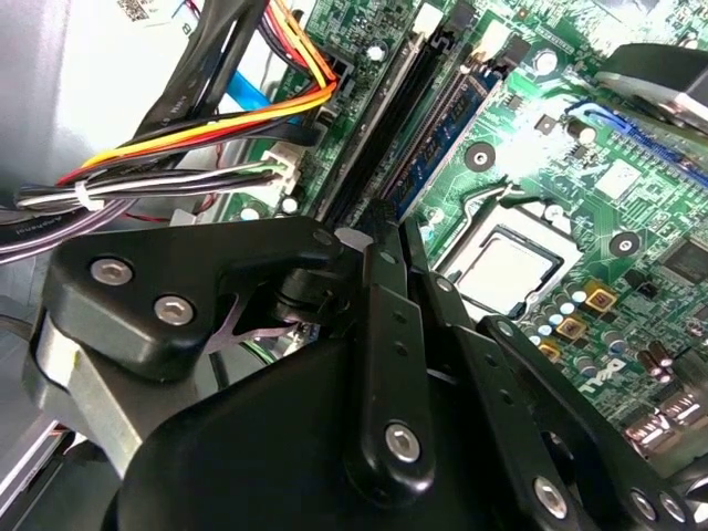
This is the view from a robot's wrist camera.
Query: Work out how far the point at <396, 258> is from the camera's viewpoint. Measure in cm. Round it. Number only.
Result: 13
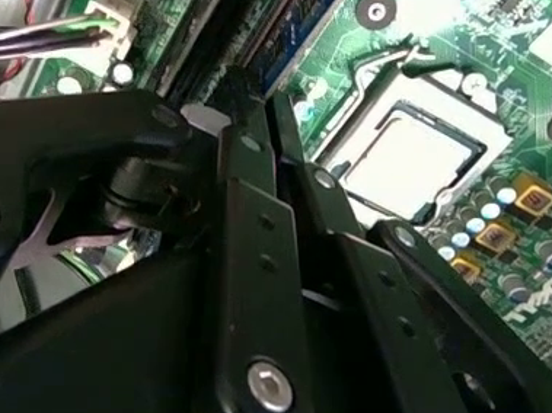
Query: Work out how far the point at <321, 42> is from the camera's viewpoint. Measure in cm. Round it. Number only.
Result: 17
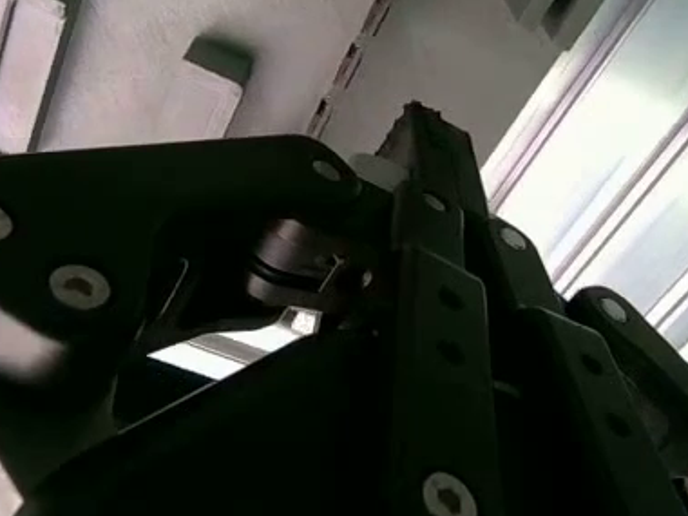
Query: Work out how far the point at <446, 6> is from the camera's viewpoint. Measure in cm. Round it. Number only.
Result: 18
